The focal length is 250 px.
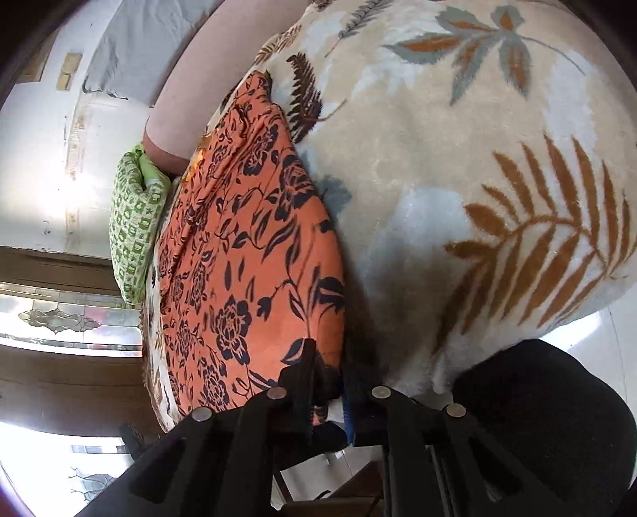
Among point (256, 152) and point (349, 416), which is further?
point (256, 152)

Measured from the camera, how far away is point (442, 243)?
11.6 cm

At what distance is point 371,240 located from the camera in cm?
14.6

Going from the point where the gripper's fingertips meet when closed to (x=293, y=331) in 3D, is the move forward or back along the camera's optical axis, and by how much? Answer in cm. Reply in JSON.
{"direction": "forward", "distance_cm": 3.5}

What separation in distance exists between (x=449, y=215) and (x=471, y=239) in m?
0.02

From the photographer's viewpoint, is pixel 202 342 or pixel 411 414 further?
pixel 202 342

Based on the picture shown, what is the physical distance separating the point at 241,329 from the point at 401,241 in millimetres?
156

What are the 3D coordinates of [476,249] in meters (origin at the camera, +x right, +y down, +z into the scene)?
(0.076, -0.015, 0.103)

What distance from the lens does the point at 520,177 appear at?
8.5 cm

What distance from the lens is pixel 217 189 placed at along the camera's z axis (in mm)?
340

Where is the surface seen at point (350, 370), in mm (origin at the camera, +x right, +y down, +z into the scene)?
(11, 38, 98)

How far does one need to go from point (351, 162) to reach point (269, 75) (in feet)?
1.10

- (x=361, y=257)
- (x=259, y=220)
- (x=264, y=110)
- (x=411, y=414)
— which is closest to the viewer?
(x=411, y=414)

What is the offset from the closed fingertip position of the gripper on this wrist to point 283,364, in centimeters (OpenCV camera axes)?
(-3.0, 2.5, 4.1)

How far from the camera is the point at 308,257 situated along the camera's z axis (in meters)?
0.16

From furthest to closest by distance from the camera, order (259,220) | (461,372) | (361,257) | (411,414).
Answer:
(259,220)
(361,257)
(461,372)
(411,414)

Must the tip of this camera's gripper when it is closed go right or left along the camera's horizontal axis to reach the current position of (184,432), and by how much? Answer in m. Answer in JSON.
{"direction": "left", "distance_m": 0.044}

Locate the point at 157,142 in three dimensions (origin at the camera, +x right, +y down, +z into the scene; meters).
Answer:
(-0.520, -0.433, 0.549)

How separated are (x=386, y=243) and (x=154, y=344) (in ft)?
2.57

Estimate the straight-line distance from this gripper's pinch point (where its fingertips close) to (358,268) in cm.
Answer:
5.4

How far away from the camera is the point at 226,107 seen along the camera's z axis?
0.45 m

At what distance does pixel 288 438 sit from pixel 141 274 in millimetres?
927

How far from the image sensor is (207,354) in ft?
0.91

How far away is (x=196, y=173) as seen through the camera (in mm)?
412

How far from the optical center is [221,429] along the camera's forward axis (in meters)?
0.07

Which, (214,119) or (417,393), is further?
(214,119)

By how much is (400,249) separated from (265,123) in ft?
0.78
